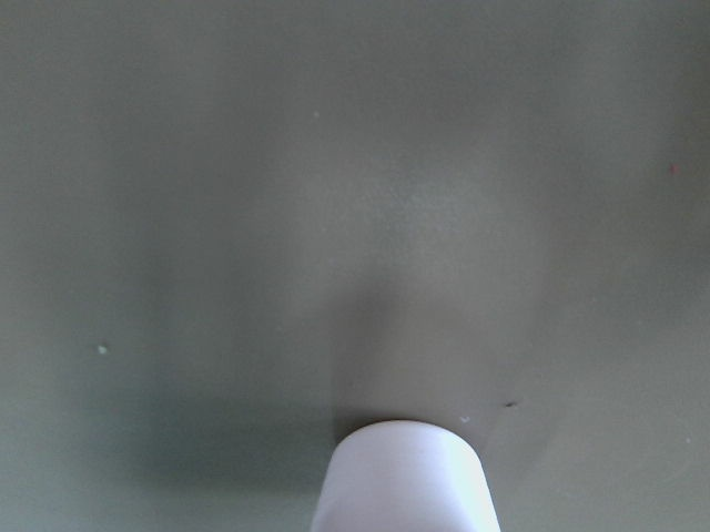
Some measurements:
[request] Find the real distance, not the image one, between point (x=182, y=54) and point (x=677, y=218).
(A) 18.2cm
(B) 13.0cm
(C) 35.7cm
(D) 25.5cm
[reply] (B)
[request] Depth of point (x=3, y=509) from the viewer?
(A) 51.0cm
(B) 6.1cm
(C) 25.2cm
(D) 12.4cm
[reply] (C)
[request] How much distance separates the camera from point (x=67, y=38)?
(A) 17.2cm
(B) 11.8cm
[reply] (B)
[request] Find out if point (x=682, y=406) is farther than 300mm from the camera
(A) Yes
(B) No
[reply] (B)
